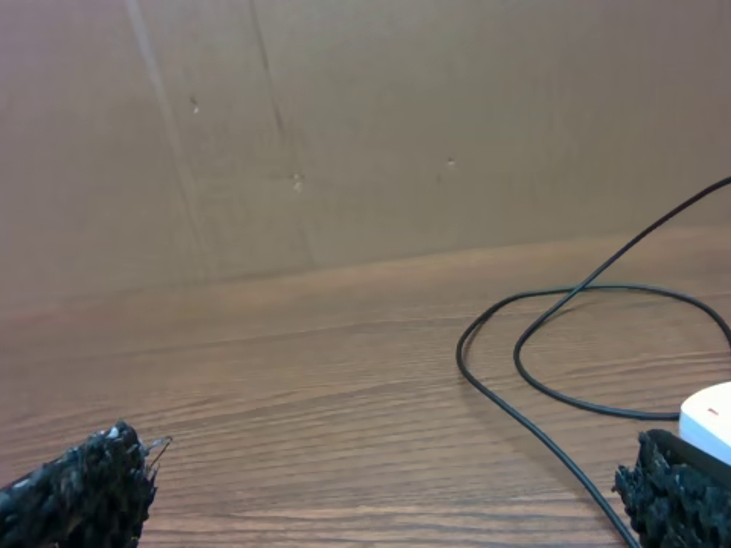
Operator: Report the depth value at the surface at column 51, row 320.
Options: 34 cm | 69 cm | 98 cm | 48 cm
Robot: 69 cm
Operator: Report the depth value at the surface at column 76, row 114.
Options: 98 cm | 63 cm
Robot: 63 cm
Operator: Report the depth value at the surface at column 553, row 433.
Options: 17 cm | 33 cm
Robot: 33 cm
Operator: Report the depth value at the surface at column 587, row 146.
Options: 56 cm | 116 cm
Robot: 56 cm
